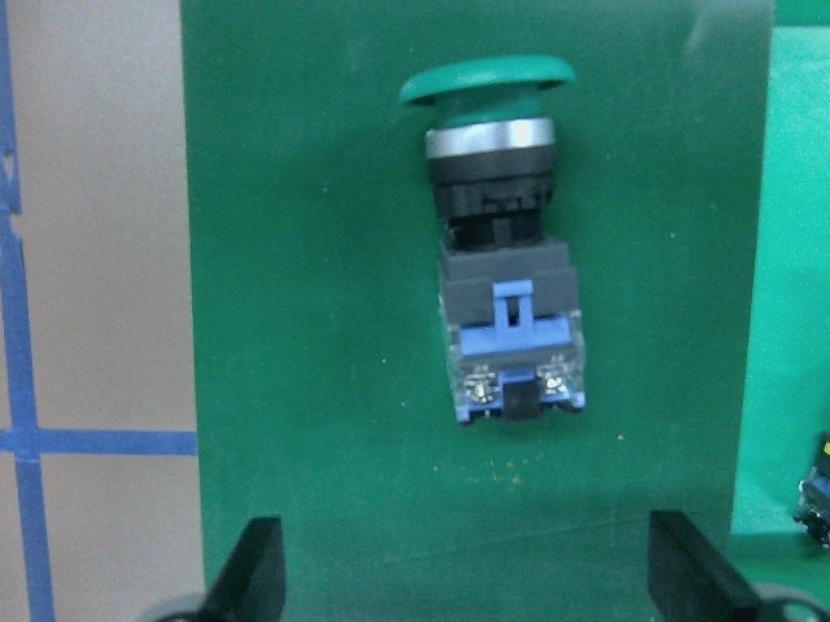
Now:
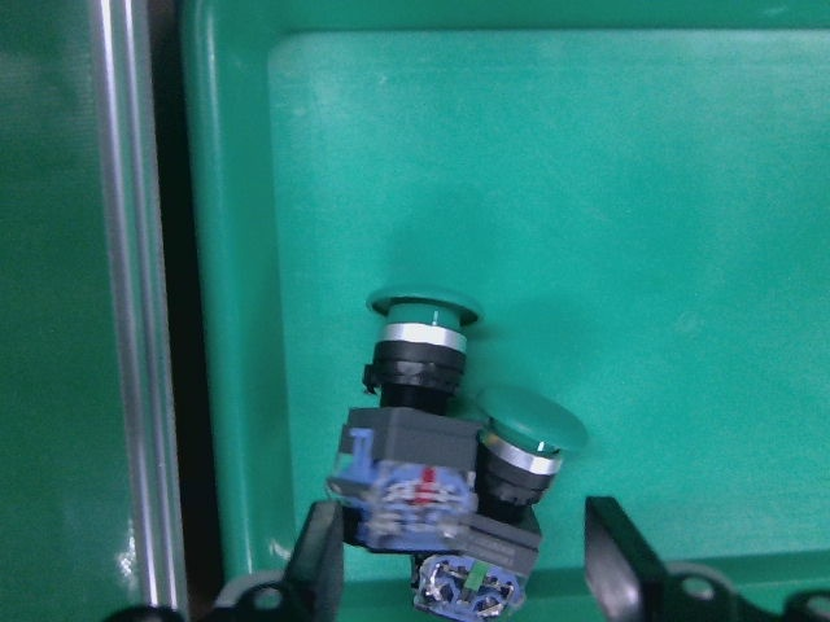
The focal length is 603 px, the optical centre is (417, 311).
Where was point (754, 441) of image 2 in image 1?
out of view
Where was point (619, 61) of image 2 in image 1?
out of view
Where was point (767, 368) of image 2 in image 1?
out of view
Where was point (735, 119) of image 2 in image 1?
out of view
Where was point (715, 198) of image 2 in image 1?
out of view
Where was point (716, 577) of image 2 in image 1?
on the gripper
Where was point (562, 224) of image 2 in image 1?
out of view
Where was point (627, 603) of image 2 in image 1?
on the gripper
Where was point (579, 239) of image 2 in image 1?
out of view
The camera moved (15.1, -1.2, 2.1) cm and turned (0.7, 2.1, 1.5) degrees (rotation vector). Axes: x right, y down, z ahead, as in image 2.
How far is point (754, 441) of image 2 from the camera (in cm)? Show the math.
In image 1: out of view, so can't triangulate
Depth by eye ≈ 22.6 cm
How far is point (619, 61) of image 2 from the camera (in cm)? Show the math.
In image 1: out of view, so can't triangulate
Depth by eye ≈ 20.4 cm
